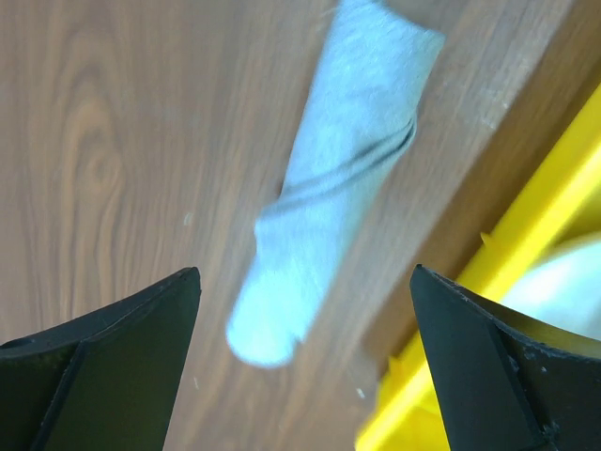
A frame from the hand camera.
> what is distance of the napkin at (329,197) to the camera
20.7cm.
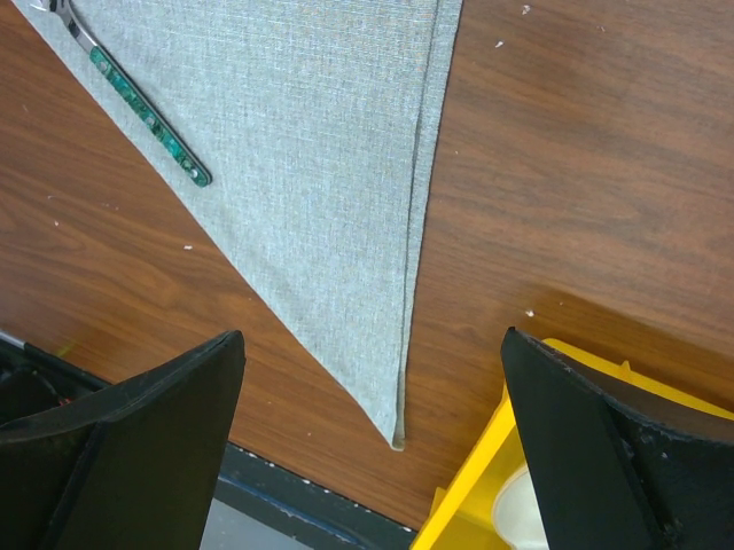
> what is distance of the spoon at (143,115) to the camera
31.8cm.
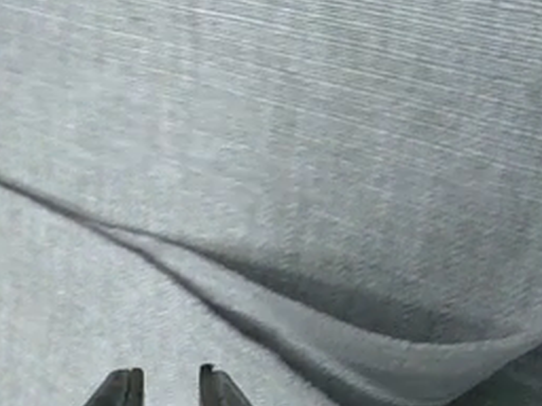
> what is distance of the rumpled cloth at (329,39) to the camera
16.1cm.
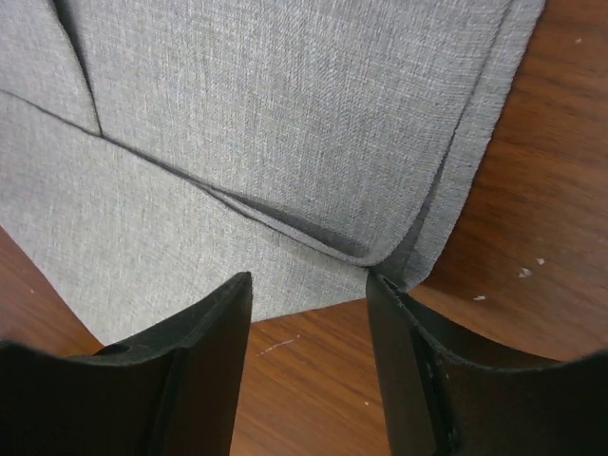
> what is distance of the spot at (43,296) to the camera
36.7cm.
